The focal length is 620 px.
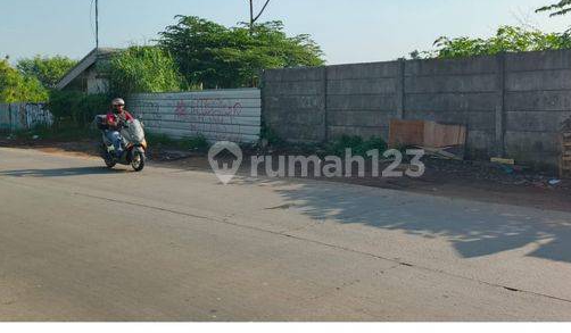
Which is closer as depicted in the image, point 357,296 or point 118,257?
point 357,296

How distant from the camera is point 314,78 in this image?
15875 mm

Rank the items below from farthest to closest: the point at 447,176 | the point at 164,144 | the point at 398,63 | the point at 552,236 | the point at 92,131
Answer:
the point at 92,131
the point at 164,144
the point at 398,63
the point at 447,176
the point at 552,236

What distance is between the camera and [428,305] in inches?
182

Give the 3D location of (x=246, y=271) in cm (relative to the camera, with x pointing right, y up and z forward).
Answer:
(-35, -94, 562)

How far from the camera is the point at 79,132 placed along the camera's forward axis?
2499 centimetres

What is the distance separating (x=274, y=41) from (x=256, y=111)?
11.7m

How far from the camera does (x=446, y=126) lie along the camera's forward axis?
1298 cm

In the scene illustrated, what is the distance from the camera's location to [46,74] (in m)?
52.4

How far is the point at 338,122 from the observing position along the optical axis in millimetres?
15268

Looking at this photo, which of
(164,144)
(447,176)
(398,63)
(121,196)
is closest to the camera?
(121,196)

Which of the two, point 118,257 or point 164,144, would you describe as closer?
point 118,257

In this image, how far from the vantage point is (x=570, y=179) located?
1068 centimetres

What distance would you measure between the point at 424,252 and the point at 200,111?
1402cm

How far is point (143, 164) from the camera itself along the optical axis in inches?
539

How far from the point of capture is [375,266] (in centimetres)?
570

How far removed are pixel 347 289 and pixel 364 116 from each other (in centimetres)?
994

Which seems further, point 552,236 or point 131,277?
point 552,236

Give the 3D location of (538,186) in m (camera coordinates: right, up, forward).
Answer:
(4.34, -0.35, 10.47)

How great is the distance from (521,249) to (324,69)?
32.7 feet

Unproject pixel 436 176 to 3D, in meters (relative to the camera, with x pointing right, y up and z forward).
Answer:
(2.90, -0.20, 11.85)

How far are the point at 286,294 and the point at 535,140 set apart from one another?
830 cm

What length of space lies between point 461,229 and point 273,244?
2.29 meters
